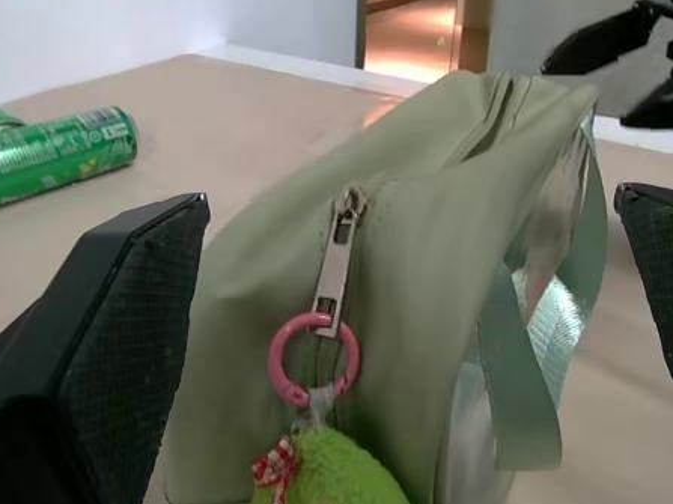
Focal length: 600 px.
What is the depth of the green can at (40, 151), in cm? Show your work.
Physical size ≈ 5.2 cm
Opposite edges: (33, 125), (52, 189)
Apparent size = √((52 − 33)² + (189 − 125)²) = 67 px
Distance from the camera = focal length × physical size ÷ apparent size = 600 × 5.2 ÷ 67 = 46.6 cm
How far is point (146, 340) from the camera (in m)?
0.074
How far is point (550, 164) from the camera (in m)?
0.185
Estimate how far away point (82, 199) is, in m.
0.474
